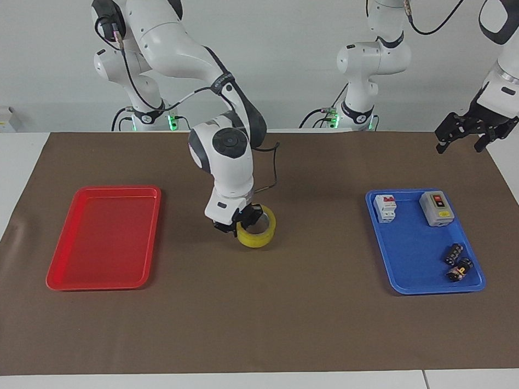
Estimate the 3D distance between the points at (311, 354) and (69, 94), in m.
1.77
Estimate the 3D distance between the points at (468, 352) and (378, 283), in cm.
25.4
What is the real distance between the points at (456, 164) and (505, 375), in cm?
66.3
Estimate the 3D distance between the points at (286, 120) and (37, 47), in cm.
132.1
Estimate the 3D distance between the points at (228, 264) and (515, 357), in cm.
74.5
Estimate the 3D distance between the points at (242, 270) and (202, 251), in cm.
12.7
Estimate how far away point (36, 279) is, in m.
0.90
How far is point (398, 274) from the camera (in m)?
0.93
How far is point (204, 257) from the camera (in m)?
0.95
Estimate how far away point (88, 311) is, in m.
0.86
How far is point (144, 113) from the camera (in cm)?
126.7
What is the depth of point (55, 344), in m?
0.81
